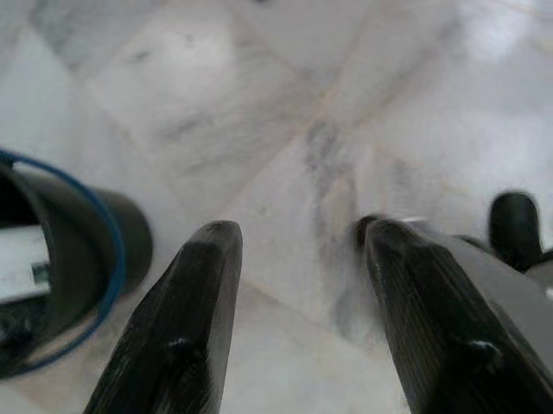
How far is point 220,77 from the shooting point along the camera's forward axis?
656 mm

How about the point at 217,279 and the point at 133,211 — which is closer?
the point at 217,279

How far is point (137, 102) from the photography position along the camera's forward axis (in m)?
0.68

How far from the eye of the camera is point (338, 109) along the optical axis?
0.62m

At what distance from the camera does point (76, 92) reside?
705 mm

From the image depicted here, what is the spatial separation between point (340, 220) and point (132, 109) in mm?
452

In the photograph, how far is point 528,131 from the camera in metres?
0.58

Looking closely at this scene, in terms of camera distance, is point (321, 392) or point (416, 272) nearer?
point (416, 272)

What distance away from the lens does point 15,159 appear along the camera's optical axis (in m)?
0.42

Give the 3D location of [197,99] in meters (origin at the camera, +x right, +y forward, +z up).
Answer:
(-0.156, 0.663, 0.205)

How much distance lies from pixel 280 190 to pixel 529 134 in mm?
428

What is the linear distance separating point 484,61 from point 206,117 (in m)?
0.50

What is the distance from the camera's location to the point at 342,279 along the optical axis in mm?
624

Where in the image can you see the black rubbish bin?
(61, 268)

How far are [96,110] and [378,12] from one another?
56.5cm

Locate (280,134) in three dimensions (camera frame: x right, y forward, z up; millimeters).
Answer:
(1, 640, 133)

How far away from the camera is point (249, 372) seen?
0.65m

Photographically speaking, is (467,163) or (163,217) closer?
(467,163)
